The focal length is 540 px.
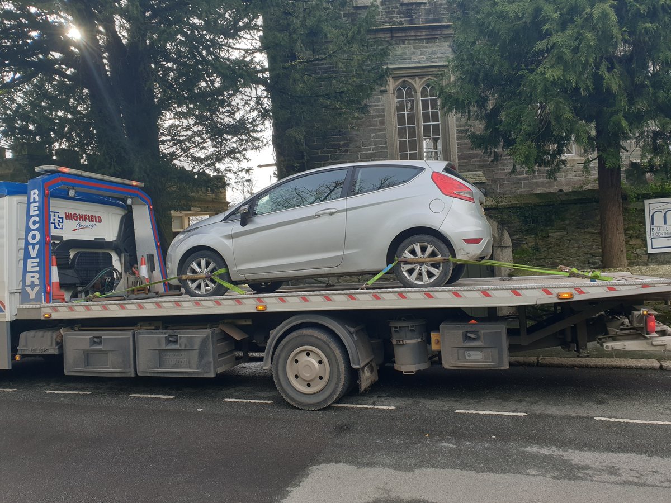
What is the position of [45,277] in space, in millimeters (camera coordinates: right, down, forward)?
(-3671, 329, 6820)

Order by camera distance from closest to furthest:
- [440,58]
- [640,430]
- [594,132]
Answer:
[640,430]
[594,132]
[440,58]

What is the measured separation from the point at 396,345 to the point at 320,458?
1.71 metres

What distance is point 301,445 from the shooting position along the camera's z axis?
182 inches

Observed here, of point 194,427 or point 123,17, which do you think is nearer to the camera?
point 194,427

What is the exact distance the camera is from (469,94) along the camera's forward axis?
9.76 meters

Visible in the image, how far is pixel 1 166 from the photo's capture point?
1069 cm

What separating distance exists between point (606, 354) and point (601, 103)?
4346 mm

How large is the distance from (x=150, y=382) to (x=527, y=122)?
22.8ft

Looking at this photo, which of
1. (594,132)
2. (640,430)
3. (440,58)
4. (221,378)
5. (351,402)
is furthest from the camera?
(440,58)

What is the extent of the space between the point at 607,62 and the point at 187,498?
886 centimetres

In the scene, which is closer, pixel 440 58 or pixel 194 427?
pixel 194 427

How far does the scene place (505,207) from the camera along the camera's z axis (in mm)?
11664

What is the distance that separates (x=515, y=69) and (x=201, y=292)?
6.76 metres

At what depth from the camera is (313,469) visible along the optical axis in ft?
13.4

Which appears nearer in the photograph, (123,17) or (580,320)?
(580,320)

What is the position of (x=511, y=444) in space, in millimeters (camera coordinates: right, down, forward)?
(1451, 1590, 4445)

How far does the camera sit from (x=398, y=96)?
1520 centimetres

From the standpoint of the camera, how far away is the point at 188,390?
22.6ft

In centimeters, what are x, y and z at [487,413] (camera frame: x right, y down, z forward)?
(149, 159, 527)

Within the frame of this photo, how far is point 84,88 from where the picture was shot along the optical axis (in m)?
10.1

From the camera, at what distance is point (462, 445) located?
4477mm

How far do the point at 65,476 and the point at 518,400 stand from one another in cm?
429
